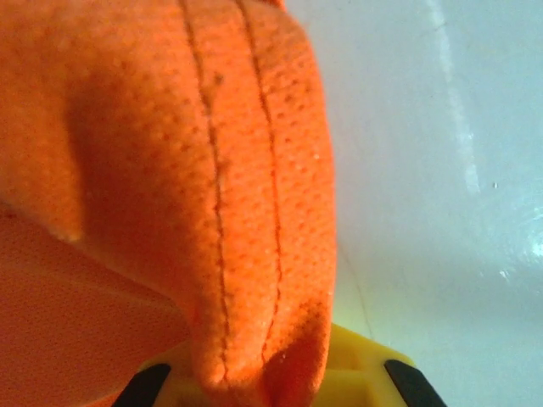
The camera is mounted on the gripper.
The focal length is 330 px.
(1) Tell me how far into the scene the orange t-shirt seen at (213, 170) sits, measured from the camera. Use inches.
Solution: Approximately 2.3 in
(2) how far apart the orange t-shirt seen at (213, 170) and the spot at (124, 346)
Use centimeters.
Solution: Approximately 6.2 cm
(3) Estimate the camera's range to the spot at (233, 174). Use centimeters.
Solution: Approximately 6.0 cm
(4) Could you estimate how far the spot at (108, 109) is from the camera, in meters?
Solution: Approximately 0.060 m
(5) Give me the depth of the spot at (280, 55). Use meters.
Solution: Approximately 0.062 m
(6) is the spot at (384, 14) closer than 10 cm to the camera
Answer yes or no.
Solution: Yes
